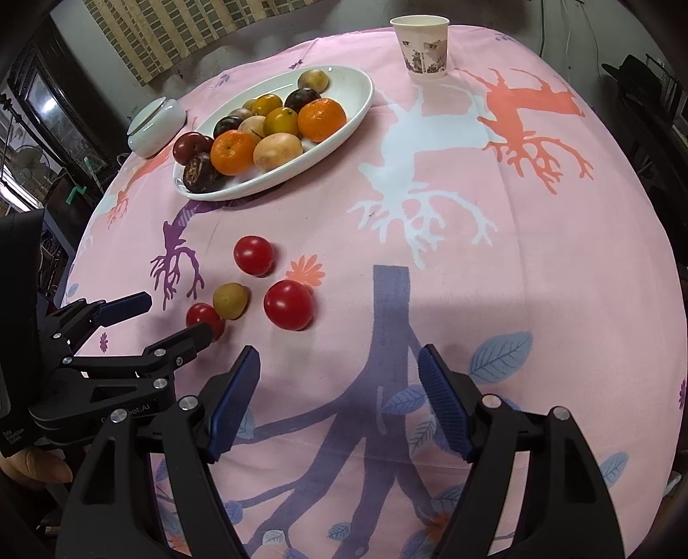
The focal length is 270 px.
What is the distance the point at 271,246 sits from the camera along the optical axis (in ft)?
0.682

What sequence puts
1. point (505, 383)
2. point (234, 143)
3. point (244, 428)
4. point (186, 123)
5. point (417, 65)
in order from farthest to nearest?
1. point (186, 123)
2. point (417, 65)
3. point (234, 143)
4. point (244, 428)
5. point (505, 383)

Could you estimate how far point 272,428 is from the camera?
0.152 metres

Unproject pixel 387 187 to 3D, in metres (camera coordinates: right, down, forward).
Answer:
(0.037, -0.074, 0.199)

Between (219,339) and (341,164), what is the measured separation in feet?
0.595

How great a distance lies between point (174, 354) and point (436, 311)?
155mm

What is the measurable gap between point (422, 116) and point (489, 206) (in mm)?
128

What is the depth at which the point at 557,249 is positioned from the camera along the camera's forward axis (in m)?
0.137

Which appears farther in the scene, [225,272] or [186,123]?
[186,123]

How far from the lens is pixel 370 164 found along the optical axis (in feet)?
0.699

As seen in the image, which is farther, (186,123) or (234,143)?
(186,123)

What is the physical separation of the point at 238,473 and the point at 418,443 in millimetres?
126

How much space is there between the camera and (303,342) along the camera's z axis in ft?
0.558

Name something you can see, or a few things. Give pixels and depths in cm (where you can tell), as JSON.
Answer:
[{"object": "white lidded jar", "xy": [155, 127], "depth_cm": 34.8}, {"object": "pink patterned tablecloth", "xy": [516, 280], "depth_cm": 14.3}, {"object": "small tan fruit", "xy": [231, 301], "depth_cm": 17.7}, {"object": "white oval plate", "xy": [356, 112]}, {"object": "paper cup", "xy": [424, 44]}]

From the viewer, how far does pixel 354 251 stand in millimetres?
185

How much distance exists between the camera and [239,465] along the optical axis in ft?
0.473

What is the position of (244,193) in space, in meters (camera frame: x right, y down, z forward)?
(-0.084, -0.076, 0.210)

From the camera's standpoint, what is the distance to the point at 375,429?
0.450 ft
